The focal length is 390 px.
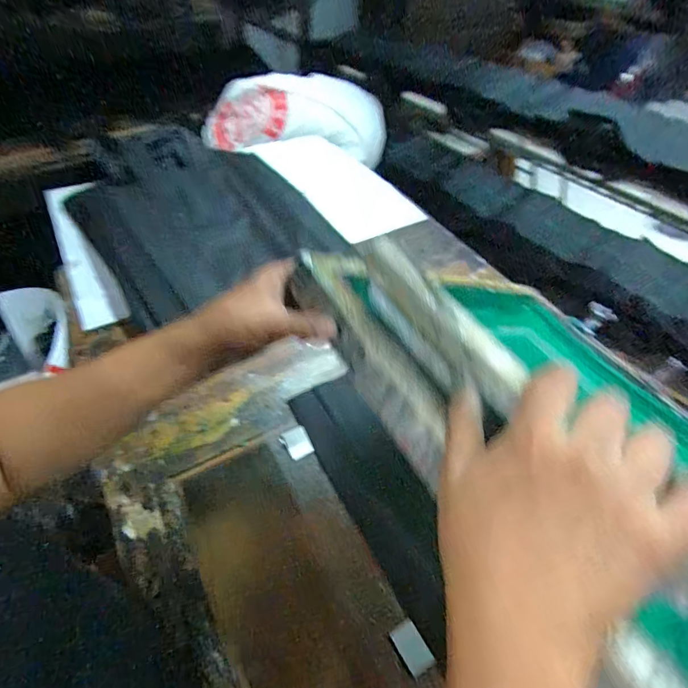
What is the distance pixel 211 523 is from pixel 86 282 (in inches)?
19.85

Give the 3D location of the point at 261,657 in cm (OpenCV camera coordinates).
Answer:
(-8.4, 31.7, 40.0)

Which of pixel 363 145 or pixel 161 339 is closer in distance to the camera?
pixel 161 339

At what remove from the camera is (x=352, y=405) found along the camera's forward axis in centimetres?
55.8

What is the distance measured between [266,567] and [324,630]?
0.090 meters

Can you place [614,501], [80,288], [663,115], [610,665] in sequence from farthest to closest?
[663,115]
[80,288]
[610,665]
[614,501]

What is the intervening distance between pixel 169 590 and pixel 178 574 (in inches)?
0.64

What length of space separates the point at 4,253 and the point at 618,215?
212.4cm

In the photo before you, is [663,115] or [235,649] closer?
[235,649]

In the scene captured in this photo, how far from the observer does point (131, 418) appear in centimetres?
53.7

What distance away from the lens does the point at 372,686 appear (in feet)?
1.262

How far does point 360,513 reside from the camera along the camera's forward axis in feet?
1.585

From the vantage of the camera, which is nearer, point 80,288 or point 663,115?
point 80,288

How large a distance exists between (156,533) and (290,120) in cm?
113.8

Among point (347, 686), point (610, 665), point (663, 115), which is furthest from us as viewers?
point (663, 115)

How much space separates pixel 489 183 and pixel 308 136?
0.783m

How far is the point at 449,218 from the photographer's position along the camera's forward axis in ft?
5.208

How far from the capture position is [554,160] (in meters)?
1.280

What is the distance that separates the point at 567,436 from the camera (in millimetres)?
187

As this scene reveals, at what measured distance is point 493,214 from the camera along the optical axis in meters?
1.619

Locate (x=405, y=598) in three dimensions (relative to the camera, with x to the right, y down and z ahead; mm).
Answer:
(66, 274, 425)

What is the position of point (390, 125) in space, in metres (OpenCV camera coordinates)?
(0.145, -0.676, 1.219)

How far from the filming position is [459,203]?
1547 millimetres
